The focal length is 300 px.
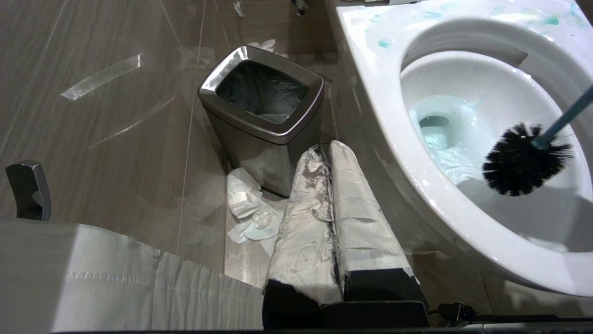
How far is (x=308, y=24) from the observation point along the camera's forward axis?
40.25 inches

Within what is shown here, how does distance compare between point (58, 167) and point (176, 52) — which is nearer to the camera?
point (58, 167)

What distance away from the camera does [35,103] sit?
0.261 metres

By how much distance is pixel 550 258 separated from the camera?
333 millimetres

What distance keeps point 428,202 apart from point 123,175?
1.216 ft

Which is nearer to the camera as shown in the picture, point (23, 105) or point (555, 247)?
point (23, 105)

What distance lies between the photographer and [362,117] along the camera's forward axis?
46.3 cm

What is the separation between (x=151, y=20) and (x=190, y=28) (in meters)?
0.197

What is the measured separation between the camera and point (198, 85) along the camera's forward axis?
676 mm

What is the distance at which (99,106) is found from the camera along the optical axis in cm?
34.0

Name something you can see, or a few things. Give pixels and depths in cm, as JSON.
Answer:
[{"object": "toilet bowl", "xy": [394, 153], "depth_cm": 39.6}]

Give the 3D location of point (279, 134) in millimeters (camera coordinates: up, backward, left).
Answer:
(69, -565, 33)

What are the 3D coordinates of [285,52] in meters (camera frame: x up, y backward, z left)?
(0.428, -1.098, 0.043)

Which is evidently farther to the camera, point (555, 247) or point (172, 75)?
point (172, 75)

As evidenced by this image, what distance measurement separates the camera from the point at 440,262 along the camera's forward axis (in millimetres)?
745

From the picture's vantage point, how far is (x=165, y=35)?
0.519m

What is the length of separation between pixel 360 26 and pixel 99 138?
416 mm

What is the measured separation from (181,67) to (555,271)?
0.639m
